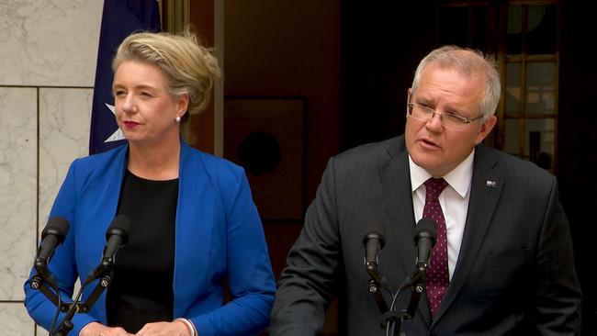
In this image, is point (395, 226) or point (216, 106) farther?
point (216, 106)

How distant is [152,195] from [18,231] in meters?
2.81

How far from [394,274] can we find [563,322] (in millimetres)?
527

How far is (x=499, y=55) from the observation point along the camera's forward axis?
12.9 m

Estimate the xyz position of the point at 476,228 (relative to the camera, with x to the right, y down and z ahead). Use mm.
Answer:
(530, 179, 6172)

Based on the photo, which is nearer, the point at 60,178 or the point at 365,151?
the point at 365,151

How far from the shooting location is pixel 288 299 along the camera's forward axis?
6.04 metres

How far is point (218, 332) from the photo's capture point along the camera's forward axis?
628cm

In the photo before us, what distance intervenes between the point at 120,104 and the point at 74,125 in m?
2.96

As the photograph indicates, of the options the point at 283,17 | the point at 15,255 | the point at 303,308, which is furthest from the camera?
the point at 283,17

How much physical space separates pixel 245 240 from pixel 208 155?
383mm

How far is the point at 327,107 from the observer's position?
613 inches

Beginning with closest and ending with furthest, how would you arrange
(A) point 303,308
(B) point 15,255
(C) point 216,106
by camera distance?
(A) point 303,308 → (B) point 15,255 → (C) point 216,106

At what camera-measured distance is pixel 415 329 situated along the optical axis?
6.09m

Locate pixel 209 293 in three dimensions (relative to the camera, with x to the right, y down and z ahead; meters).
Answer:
(-0.28, 0.39, 6.46)

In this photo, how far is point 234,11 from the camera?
15500mm

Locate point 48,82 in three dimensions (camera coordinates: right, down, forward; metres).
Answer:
(-1.10, -0.38, 9.13)

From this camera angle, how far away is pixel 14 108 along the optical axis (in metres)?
9.16

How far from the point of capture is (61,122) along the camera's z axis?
9.16 metres

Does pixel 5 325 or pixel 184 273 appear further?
pixel 5 325

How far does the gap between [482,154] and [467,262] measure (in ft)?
1.69

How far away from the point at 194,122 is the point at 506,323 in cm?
378

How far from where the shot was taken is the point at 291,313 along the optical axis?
5.94 metres
